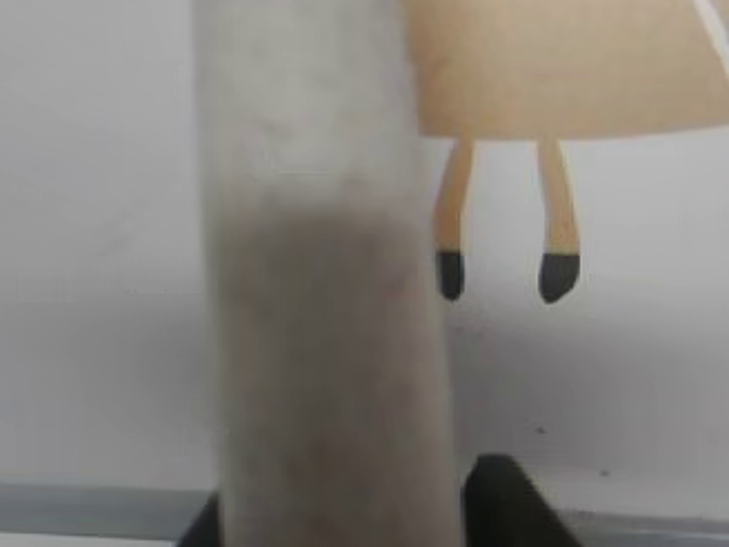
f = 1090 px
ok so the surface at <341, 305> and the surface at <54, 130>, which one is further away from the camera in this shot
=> The surface at <54, 130>
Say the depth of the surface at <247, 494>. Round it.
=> 8 cm
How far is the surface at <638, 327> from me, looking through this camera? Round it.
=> 15 cm
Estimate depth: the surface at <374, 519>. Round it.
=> 8 cm
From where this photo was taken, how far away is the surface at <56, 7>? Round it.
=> 16 cm
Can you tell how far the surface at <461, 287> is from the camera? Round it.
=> 15 cm
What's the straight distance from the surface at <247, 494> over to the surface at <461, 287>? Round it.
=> 8 cm
